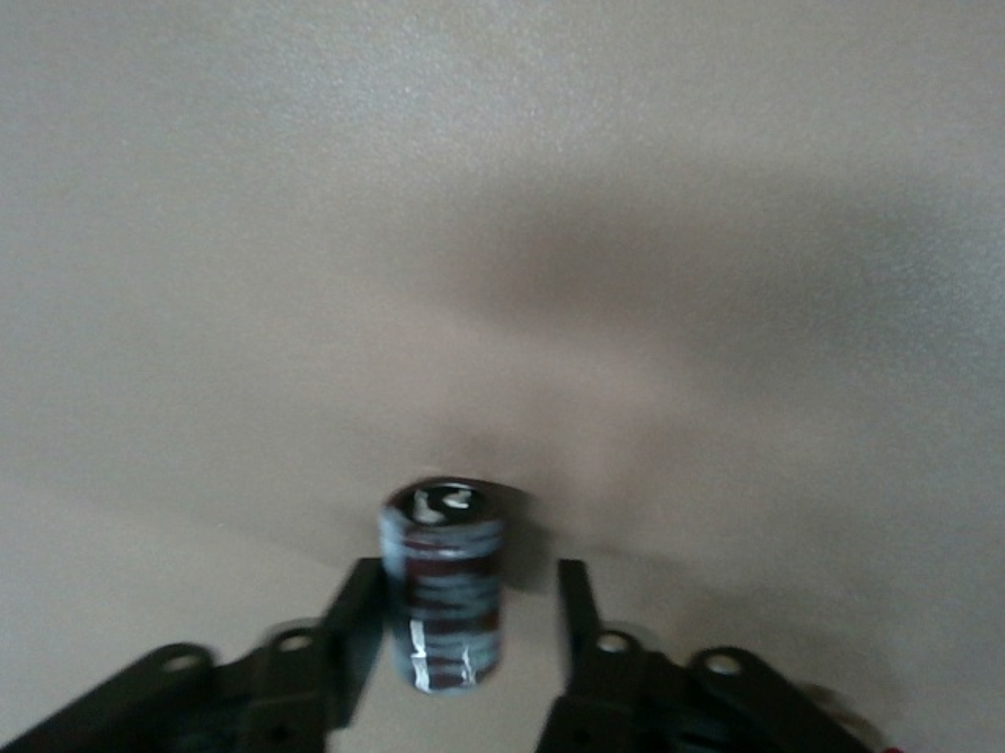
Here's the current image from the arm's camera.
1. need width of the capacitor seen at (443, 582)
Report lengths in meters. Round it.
0.03
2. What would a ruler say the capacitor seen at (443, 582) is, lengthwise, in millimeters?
51
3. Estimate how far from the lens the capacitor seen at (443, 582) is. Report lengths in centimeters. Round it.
14
